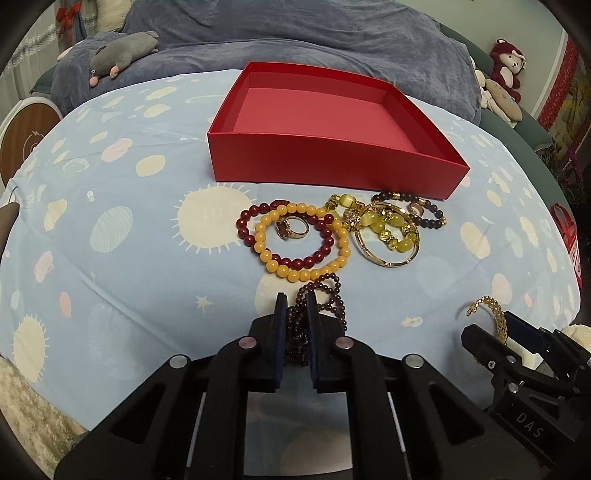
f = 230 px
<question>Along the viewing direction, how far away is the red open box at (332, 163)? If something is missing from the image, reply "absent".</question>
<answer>About 17.1 centimeters</answer>
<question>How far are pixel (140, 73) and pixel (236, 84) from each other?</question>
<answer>About 84.2 centimeters</answer>
